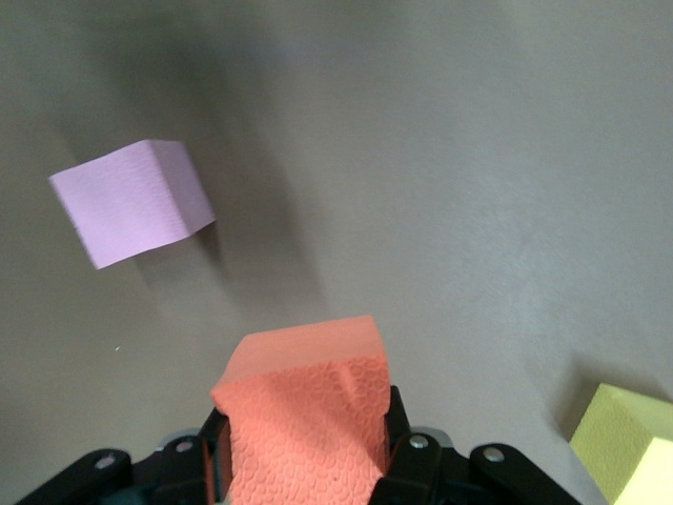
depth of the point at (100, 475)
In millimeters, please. approximately 99 mm
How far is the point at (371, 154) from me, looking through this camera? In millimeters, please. approximately 279 mm
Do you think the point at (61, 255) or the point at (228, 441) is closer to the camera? the point at (228, 441)
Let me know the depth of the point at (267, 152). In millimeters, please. approximately 283 mm
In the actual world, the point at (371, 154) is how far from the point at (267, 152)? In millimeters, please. approximately 72 mm
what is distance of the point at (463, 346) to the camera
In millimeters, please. approximately 310 mm
